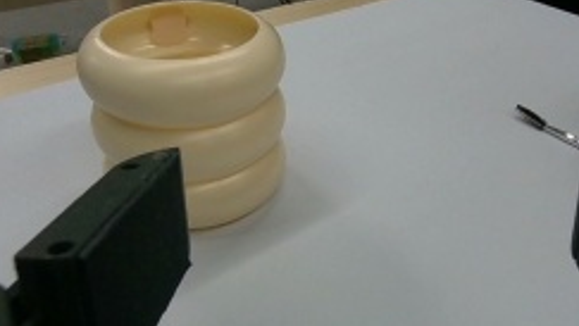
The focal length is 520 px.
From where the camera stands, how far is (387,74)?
17.67 inches

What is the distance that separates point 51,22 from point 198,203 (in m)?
2.23

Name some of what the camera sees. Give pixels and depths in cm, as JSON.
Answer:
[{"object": "holder", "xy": [182, 103], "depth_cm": 23.7}]

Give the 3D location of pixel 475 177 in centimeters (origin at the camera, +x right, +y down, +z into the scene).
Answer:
(12.1, 0.9, 32.8)

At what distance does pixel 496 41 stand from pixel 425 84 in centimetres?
13.7

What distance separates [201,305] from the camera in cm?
24.8

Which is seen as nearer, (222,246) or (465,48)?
(222,246)

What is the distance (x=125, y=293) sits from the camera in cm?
7.7

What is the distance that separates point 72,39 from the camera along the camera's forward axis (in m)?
2.14

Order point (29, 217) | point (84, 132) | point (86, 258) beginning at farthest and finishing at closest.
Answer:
point (84, 132)
point (29, 217)
point (86, 258)

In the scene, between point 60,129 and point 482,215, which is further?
point 60,129

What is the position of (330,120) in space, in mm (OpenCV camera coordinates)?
(31, -32, 385)

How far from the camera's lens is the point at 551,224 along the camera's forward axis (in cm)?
29.1

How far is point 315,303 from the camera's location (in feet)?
0.81

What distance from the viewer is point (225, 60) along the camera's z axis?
24.1 cm

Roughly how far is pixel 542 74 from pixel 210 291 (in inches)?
14.26

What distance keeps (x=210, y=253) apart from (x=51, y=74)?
0.983ft

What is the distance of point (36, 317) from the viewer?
0.07 meters
